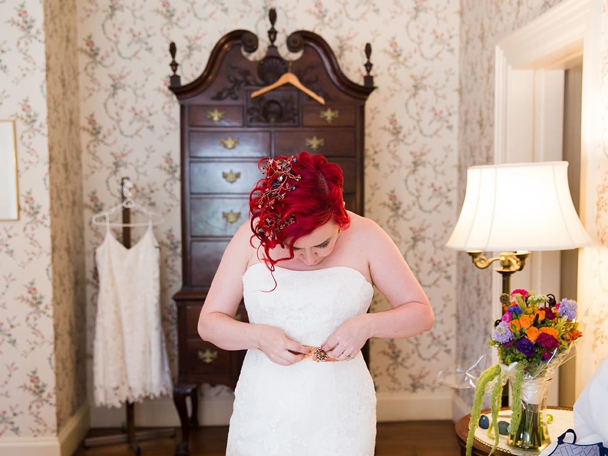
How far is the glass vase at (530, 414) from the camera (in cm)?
186.6
